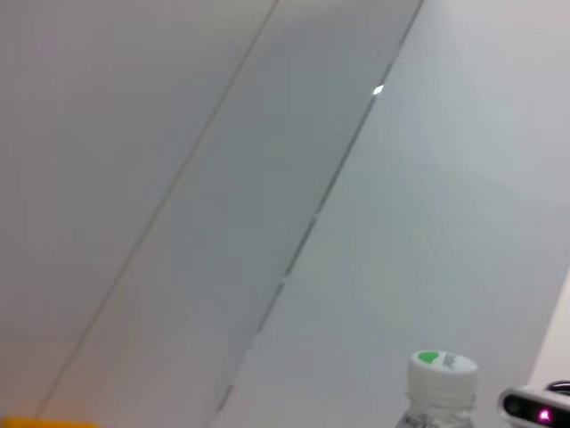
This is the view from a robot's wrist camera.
Estimate the distance between the camera and the surface at (x=143, y=284).

58.1 cm

Depth of the surface at (x=360, y=248) from the viewer?

89.6 cm

Camera distance of the surface at (x=362, y=275)?

87.9 cm

Could you figure out which of the surface at (x=332, y=199) and the surface at (x=333, y=78) is farther away?

The surface at (x=332, y=199)

Check whether the distance from the camera to the surface at (x=489, y=382) is below 60 cm. Return a boolean.

False

What's the distance to the surface at (x=160, y=254) from the camera position?

58.8 cm

dist the surface at (x=160, y=254) to the surface at (x=362, y=275)?

39.6 cm

